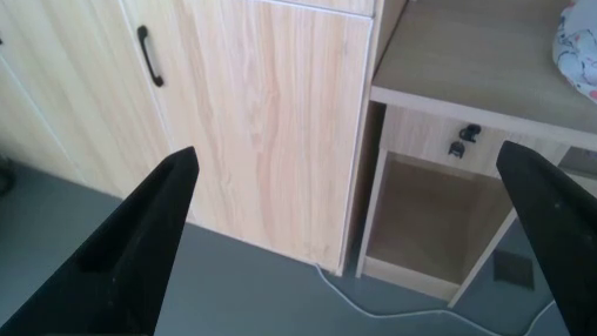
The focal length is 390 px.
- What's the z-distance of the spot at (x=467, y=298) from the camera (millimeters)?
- around 1050 millimeters
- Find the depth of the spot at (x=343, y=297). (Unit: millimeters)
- around 1062 millimeters
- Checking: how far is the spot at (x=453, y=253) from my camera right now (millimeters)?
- around 1017 millimeters
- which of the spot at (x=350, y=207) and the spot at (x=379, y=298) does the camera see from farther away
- the spot at (x=379, y=298)
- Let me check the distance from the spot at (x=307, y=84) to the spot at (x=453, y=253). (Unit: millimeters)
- around 658 millimeters
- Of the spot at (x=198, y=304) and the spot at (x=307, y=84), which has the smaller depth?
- the spot at (x=307, y=84)
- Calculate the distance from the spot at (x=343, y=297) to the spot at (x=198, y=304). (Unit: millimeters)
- around 400 millimeters
